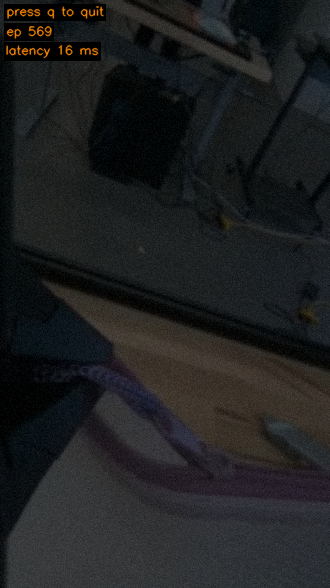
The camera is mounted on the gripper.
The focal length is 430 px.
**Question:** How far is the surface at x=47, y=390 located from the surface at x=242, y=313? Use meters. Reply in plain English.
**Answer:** Close to 2.06 m.

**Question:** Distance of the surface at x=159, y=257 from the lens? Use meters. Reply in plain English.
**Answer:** 2.14 m.

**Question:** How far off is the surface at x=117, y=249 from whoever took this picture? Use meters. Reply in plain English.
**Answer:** That's 2.06 m.

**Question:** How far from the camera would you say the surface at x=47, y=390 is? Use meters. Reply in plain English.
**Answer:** The camera is 0.08 m from the surface at x=47, y=390.

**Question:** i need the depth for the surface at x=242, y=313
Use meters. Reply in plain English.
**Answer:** Estimated at 2.09 m.

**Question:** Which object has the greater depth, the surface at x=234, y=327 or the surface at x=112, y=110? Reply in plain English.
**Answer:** The surface at x=112, y=110 is the more distant one.

